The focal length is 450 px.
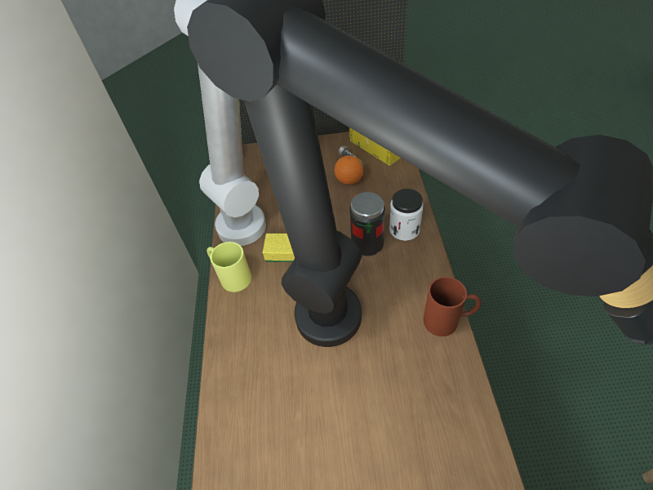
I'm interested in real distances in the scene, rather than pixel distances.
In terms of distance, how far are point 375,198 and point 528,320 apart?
3.187 ft

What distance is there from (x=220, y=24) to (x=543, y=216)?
365 mm

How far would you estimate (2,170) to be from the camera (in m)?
0.785

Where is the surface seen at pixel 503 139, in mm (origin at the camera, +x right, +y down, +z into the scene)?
(168, -100, 432)

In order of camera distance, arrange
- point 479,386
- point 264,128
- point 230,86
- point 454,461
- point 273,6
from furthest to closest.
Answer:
point 479,386 > point 454,461 > point 264,128 > point 230,86 > point 273,6

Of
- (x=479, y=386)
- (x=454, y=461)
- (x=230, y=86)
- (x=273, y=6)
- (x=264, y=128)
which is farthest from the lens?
(x=479, y=386)

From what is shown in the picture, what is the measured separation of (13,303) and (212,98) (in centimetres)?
50.3

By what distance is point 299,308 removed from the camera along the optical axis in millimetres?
971

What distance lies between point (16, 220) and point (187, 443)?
95.4 cm

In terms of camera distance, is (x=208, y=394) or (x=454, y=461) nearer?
(x=454, y=461)

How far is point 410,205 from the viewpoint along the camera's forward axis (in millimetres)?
1029

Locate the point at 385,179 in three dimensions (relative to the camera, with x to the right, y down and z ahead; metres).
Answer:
(0.163, -0.181, 1.249)

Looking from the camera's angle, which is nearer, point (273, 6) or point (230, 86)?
point (273, 6)

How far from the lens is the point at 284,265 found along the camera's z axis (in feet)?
3.576

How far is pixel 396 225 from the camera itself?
1.075 metres

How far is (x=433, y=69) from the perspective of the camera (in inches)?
106.92

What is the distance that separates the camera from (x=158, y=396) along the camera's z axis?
133.1 cm

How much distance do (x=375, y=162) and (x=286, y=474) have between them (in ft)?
2.746

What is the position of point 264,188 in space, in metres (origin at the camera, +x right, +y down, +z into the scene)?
(-0.171, -0.158, 1.262)

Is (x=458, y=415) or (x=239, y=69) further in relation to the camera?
(x=458, y=415)

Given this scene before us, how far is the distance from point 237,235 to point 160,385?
22.56 inches

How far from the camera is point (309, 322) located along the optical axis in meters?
0.947

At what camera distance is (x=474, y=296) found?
88.6 centimetres
